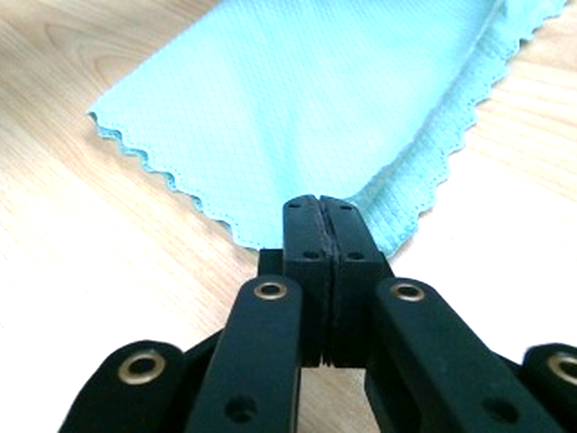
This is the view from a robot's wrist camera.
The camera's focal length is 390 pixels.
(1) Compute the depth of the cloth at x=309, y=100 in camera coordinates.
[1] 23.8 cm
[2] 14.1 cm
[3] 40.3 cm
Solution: 2
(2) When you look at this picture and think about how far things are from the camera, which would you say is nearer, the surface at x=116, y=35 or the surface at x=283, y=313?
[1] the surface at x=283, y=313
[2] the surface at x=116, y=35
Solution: 1
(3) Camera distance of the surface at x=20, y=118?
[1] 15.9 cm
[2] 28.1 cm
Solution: 1
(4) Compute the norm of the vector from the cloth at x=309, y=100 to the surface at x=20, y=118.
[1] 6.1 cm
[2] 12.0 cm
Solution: 2
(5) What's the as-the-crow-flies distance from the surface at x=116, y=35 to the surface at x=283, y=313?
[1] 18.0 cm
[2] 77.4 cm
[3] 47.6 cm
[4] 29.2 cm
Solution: 1
